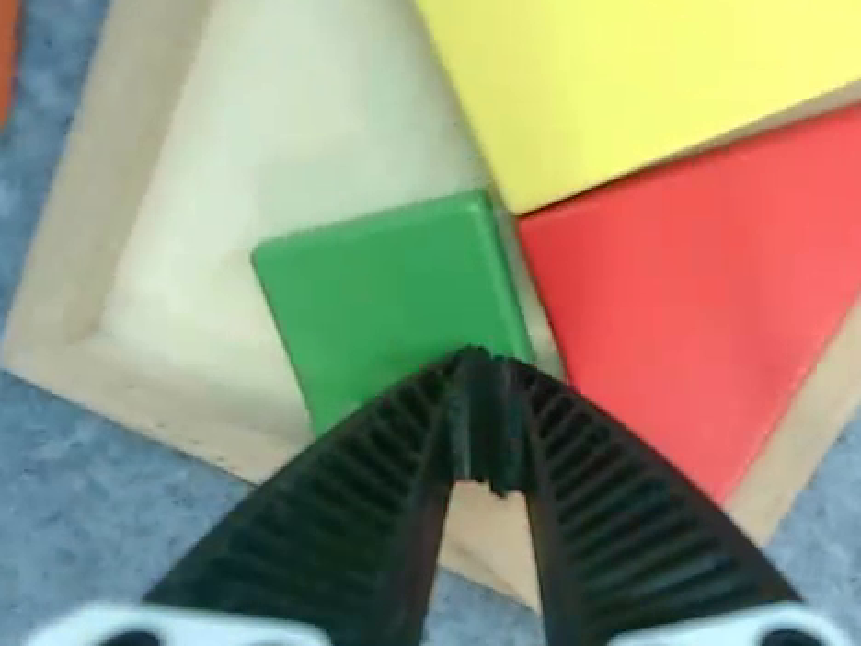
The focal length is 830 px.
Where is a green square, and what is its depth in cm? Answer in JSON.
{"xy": [378, 295], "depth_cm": 12.1}
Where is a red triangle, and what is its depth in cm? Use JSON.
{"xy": [700, 280], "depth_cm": 11.8}
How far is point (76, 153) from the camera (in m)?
0.12
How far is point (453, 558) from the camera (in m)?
0.13
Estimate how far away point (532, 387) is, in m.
0.11
